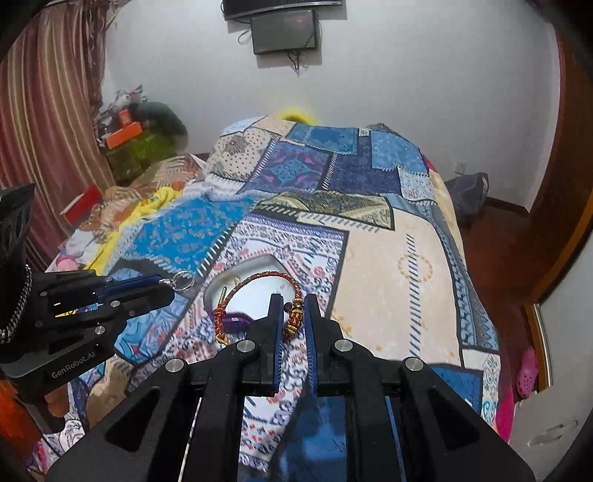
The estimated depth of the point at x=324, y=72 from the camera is 1095 millimetres.
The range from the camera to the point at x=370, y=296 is 256 millimetres.
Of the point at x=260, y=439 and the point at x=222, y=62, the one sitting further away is the point at x=222, y=62.
